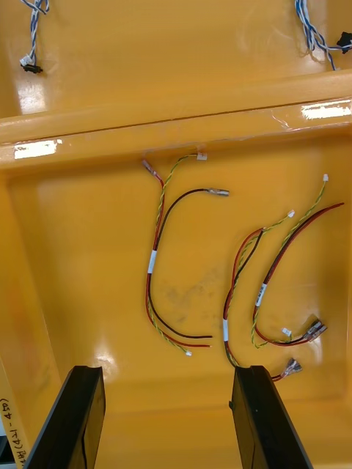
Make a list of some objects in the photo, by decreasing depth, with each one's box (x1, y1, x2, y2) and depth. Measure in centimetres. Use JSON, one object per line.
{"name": "red black wire harness", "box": [143, 156, 230, 355], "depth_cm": 28.3}
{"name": "yellow plastic bin", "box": [0, 0, 352, 469], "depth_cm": 23.3}
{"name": "blue white twisted cable", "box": [20, 0, 49, 67], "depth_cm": 22.3}
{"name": "blue white twisted cable", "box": [295, 0, 352, 70], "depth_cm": 22.2}

